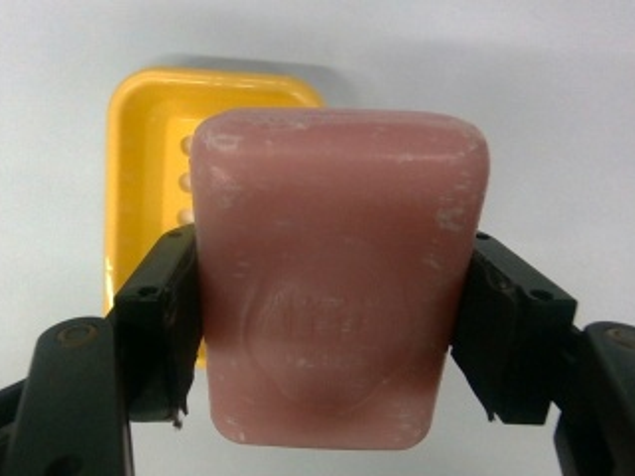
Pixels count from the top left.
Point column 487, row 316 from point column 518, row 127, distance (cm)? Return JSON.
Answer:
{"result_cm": 15.9}
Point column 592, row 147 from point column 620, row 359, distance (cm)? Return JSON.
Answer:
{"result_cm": 18.2}
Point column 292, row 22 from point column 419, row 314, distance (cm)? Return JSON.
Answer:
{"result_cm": 16.6}
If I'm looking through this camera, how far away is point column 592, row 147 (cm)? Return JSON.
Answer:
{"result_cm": 21.5}
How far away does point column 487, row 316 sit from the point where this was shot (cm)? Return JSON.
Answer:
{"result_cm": 8.2}
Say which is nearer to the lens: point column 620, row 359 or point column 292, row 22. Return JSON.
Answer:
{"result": "point column 620, row 359"}
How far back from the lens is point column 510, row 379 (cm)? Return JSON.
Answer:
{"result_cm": 7.7}
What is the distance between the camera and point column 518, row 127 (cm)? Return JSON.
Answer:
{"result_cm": 21.2}
